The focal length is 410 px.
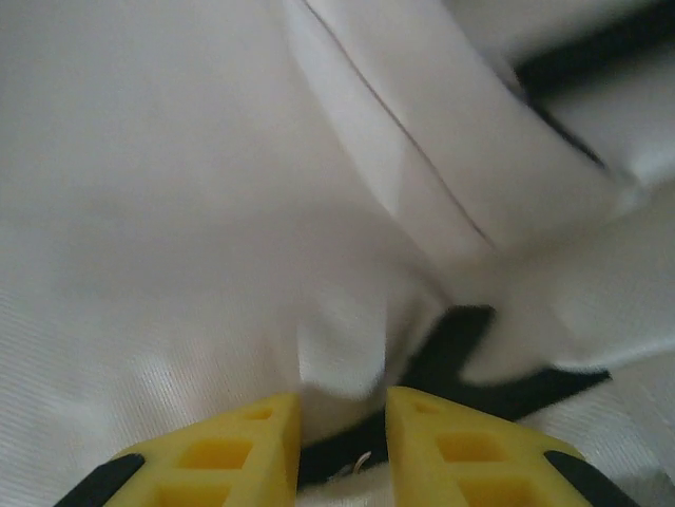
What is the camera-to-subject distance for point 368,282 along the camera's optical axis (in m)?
0.10

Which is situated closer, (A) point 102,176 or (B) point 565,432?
(B) point 565,432

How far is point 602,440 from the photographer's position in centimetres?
8.1

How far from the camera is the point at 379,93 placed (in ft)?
0.34

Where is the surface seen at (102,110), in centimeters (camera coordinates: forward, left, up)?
(12.3, 7.1, 4.3)

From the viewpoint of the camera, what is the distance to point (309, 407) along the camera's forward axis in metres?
0.09

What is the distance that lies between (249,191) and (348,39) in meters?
0.05

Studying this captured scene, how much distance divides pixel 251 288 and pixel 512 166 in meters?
0.07

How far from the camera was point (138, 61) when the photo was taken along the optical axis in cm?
12.4

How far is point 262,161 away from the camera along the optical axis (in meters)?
0.12

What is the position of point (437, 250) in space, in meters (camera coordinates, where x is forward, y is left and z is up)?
(0.099, -0.024, 0.001)

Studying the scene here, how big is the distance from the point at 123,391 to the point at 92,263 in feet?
0.12

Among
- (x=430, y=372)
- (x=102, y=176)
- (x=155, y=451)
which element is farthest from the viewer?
(x=102, y=176)

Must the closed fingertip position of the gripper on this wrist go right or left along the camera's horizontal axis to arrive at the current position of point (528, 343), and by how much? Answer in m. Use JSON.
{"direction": "right", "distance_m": 0.039}

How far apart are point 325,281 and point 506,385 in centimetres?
4.7

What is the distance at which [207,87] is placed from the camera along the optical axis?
0.12 m

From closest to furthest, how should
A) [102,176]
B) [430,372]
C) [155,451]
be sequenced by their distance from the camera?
[155,451] < [430,372] < [102,176]

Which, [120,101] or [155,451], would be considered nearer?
[155,451]

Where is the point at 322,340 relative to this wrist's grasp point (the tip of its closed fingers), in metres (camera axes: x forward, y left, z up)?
(0.004, 0.005, 0.015)

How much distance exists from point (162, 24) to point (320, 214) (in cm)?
7.7

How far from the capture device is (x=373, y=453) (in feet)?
0.29

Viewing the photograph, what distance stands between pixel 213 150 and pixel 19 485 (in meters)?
0.09

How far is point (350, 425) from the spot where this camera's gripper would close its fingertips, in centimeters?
0.4

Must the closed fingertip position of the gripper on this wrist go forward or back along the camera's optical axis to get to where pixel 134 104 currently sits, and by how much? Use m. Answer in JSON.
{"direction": "forward", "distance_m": 0.030}

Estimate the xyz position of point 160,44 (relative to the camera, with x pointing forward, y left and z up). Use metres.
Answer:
(0.124, 0.054, 0.063)

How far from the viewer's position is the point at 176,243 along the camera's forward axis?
0.12 meters
